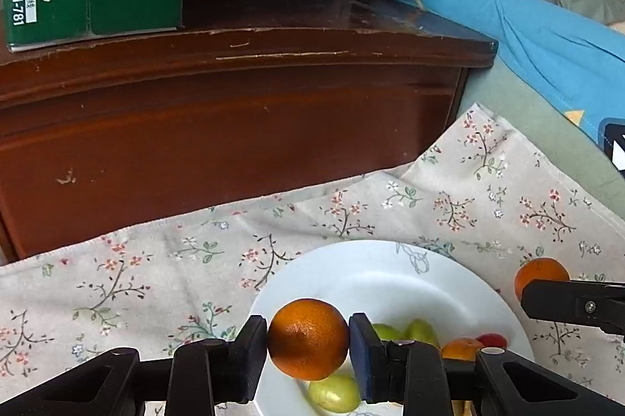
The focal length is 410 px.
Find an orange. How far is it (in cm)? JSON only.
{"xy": [308, 335], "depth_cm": 14.3}
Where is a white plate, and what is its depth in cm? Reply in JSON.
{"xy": [397, 283], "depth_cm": 31.9}
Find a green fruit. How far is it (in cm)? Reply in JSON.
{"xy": [336, 393], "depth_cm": 22.1}
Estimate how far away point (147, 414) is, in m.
0.21
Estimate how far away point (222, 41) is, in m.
0.24
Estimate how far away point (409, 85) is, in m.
0.36
